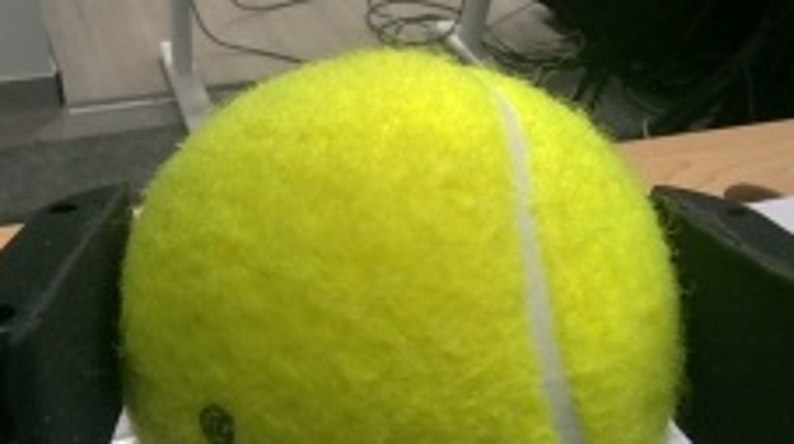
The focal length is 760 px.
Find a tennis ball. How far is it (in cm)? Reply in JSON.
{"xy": [403, 298], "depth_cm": 7.3}
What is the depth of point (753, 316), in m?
0.086
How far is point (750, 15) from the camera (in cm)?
156.8
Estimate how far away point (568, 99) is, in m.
1.943
